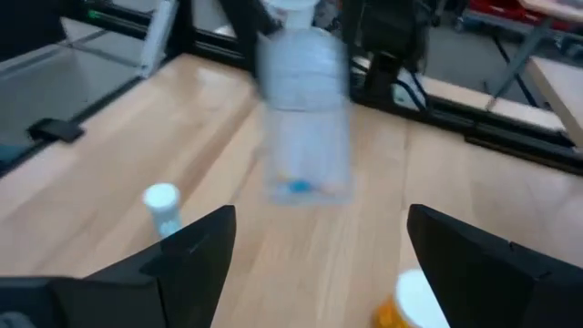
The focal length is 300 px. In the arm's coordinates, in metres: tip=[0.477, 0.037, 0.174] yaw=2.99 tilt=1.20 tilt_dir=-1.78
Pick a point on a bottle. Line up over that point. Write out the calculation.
Bottle: pixel (305, 128)
Spot straight below the gripper: (320, 215)
Gap right in the image ~ -0.010 m
Gap up in the image ~ 0.017 m
Image right, in the arm's axes = (cos(yaw), sin(yaw)) = (cos(2.99), sin(2.99)) = (-0.989, 0.151)
Image up, in the arm's axes = (-sin(yaw), cos(yaw)) = (-0.151, -0.989)
Move = gap right * image right + gap up * image up = -0.010 * (-0.989, 0.151) + 0.017 * (-0.151, -0.989) = (0.007, -0.018) m
Target = tip + move = (0.477, 0.037) + (0.007, -0.018) = (0.484, 0.019) m
Distance to move = sqrt(0.007**2 + (-0.018)**2) = 0.019 m
Lined up to begin with (within 0.02 m)? 0.019 < 0.02, so yes
